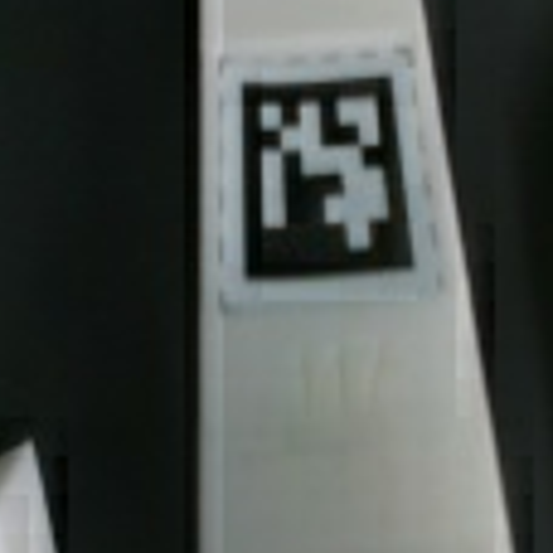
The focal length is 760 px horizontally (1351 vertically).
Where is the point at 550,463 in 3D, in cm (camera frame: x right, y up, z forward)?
(6.7, -2.5, 18.2)

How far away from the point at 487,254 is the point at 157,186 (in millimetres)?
77

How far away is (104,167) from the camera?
172 mm

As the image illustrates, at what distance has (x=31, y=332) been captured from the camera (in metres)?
0.172

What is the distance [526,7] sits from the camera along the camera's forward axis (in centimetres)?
17.6

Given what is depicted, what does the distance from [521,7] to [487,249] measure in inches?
1.25

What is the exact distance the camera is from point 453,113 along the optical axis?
17.7cm

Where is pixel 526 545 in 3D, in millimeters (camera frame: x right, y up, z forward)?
(61, -37, 183)

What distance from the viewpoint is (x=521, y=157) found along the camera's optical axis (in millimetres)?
178

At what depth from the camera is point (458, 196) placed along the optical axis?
178 millimetres

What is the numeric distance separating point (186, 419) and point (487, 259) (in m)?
0.073

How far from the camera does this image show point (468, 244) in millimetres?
178

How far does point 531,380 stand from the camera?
7.13 inches

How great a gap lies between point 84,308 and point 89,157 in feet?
0.061

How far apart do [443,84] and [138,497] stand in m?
0.088

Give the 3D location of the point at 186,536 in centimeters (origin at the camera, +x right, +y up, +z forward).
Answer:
(-2.1, -3.4, 17.7)

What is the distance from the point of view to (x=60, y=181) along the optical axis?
0.171m
